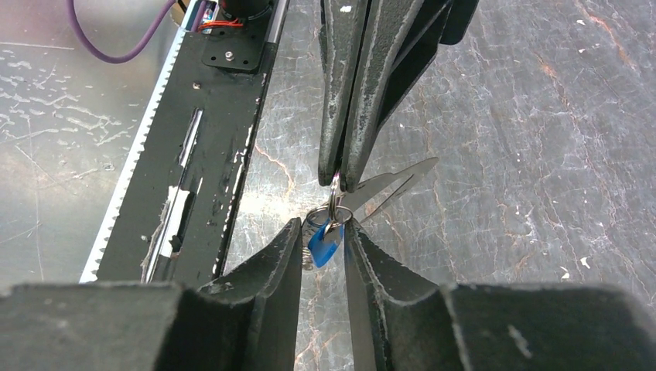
- camera-nearest of the surface at x=412, y=277 and the surface at x=212, y=254: surface at x=412, y=277
- depth reading for the surface at x=22, y=77 (cm): 40
- deeper of the surface at x=592, y=39 and the surface at x=454, y=196: surface at x=592, y=39
- the surface at x=206, y=135 depth estimate (cm): 37
- depth of the surface at x=443, y=216 (cm): 34
- the surface at x=443, y=216 to the surface at x=212, y=254 straight line (cm): 24
- the surface at x=592, y=39 distance from the surface at x=22, y=77 (cm): 71
